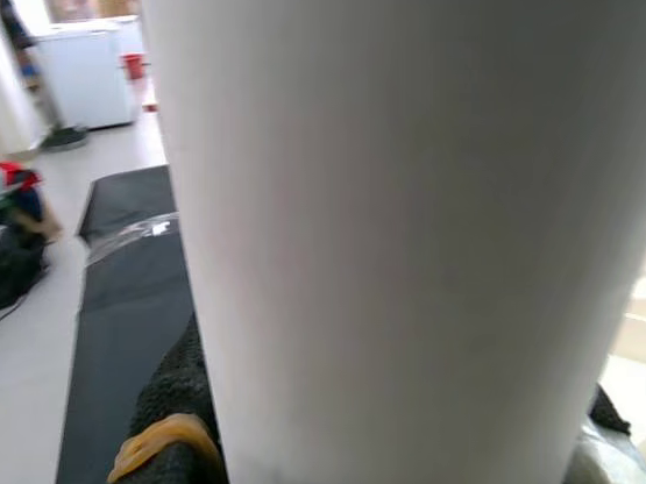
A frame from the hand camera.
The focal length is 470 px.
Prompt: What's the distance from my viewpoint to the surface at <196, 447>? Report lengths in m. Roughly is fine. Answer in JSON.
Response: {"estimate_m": 0.06}

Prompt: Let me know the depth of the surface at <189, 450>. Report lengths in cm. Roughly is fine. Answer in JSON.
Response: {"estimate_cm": 6}

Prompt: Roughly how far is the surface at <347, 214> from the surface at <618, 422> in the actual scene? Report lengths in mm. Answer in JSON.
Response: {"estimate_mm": 56}

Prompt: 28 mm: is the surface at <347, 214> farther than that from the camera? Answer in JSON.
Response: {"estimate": true}

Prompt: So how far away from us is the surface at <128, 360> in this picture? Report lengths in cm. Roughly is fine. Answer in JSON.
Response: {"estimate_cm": 30}

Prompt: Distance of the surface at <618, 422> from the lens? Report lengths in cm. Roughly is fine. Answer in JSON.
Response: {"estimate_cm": 7}

